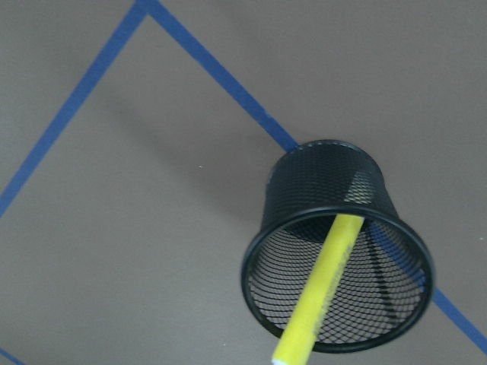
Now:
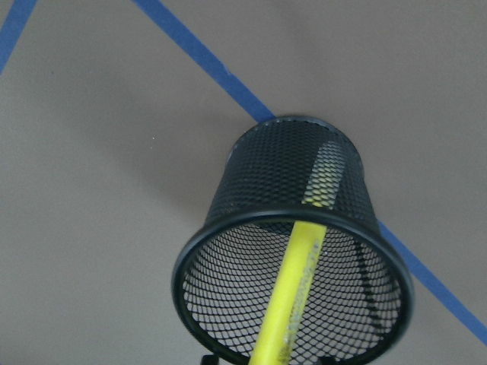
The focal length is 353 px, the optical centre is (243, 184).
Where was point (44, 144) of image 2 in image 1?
[104, 174]
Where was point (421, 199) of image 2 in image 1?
[422, 221]
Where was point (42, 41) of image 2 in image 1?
[112, 92]
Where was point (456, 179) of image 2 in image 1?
[451, 204]
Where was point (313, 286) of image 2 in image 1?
[333, 294]
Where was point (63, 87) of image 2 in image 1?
[126, 128]
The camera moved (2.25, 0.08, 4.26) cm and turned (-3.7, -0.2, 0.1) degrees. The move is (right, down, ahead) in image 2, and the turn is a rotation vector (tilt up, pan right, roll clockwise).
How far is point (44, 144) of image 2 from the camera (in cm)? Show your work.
In image 1: (104, 174)
Lens distortion: small
Without the rotation = (104, 174) rotated by (3.7, 0.2, -0.1) degrees = (105, 151)
Shift in x = 105 − 44 = 61 px
Pixels from centre = 105 − 243 = -138 px
Depth = (focal length × move right − pixels from centre × move ahead) ÷ shift = (353 × 2.25 − (-138) × 4.26) ÷ 61 = (794.25 − (-587.88)) ÷ 61 = 1382.13 ÷ 61 = 22.7 cm
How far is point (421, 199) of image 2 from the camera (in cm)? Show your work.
In image 1: (422, 221)
Lens distortion: small
Without the rotation = (422, 221) rotated by (3.7, 0.2, -0.1) degrees = (423, 198)
Shift in x = 423 − 421 = 2 px, too small to triangulate
Depth ≈ 21.1 cm
